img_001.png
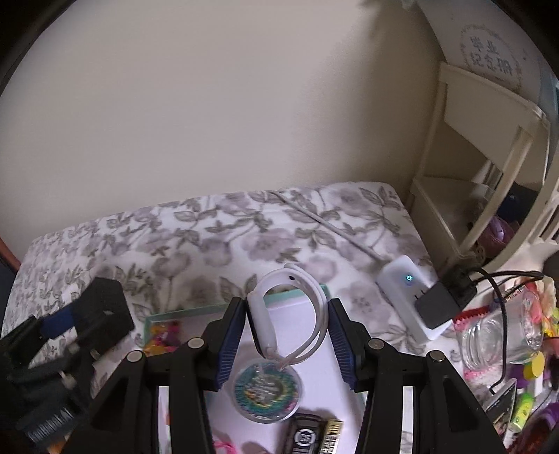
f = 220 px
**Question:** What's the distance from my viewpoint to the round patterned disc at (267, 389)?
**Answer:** ~17.1 centimetres

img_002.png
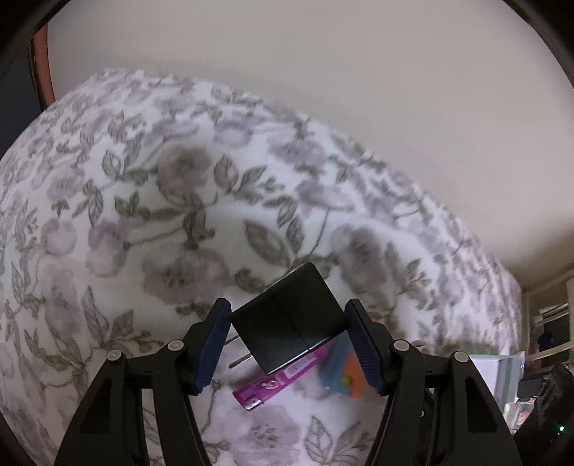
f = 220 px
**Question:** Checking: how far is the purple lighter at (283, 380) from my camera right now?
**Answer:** ~14.3 centimetres

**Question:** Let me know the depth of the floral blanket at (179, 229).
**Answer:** ~18.0 centimetres

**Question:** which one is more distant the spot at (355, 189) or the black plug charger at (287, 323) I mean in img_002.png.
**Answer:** the spot at (355, 189)

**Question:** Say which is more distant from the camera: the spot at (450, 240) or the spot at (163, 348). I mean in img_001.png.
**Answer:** the spot at (450, 240)

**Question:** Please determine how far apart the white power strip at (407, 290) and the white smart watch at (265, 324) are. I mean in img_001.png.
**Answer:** ~19.9 centimetres

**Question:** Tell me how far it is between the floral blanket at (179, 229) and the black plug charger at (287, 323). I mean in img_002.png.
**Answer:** ~13.4 centimetres

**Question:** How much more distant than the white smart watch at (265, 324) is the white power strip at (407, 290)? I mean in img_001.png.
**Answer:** ~11.9 centimetres

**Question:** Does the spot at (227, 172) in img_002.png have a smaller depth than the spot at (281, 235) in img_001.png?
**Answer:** yes

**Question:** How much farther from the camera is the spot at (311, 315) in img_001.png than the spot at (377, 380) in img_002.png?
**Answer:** 18.1 centimetres

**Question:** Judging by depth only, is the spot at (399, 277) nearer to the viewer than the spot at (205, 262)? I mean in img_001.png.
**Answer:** yes

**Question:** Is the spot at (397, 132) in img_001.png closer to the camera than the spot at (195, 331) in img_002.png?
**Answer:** no

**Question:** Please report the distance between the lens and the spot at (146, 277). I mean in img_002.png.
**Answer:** ~15.5 centimetres

